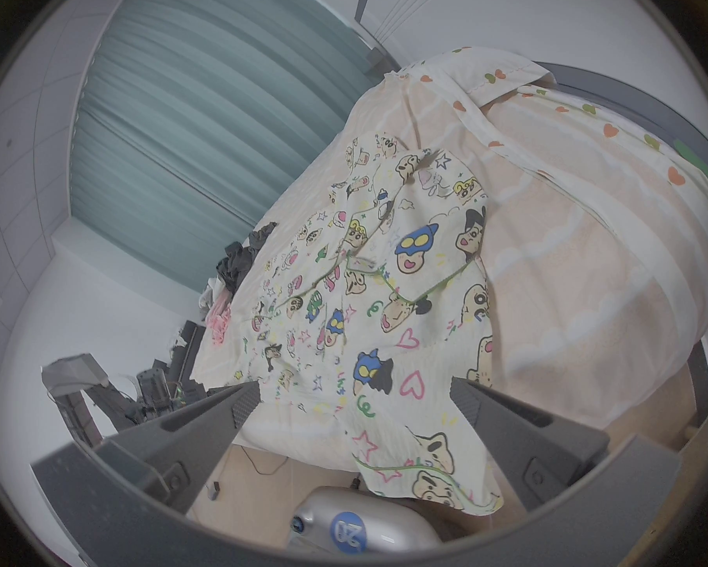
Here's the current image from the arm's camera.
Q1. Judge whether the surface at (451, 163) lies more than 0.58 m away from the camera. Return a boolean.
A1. false

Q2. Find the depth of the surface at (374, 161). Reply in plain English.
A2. Depth: 0.340 m.

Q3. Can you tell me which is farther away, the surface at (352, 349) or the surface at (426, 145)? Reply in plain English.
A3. That's the surface at (426, 145).

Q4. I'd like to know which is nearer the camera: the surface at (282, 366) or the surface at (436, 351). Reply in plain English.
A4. It's the surface at (436, 351).

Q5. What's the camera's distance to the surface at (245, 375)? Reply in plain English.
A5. The depth is 0.402 m.

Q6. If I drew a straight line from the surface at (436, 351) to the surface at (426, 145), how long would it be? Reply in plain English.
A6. About 0.308 m, straight-line.

